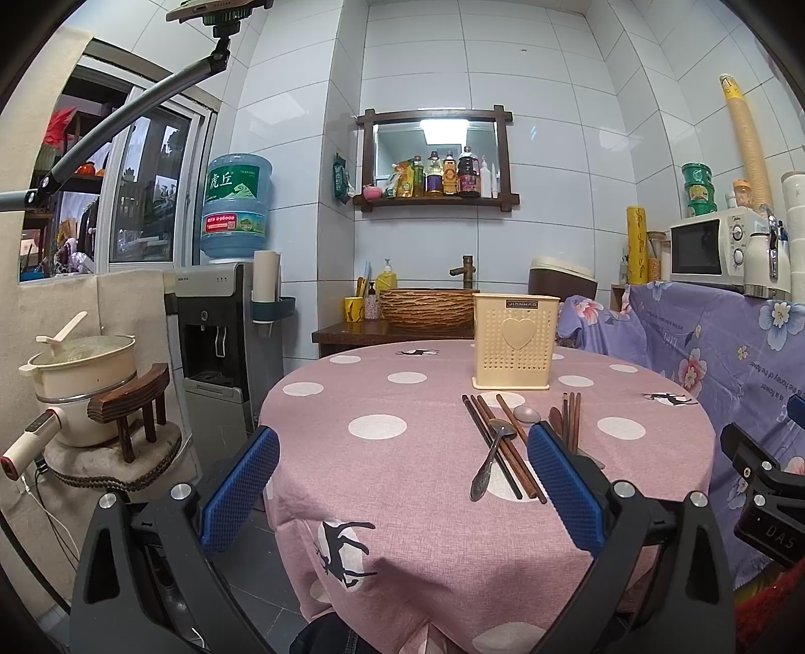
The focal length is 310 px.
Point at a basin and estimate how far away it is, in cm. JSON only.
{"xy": [428, 310], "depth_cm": 101.4}
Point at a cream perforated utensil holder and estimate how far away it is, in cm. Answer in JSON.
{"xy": [515, 328], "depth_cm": 46.6}
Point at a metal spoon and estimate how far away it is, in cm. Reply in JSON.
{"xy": [479, 487], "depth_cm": 24.0}
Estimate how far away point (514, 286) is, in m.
1.358
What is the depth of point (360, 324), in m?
1.246
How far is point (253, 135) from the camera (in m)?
1.034
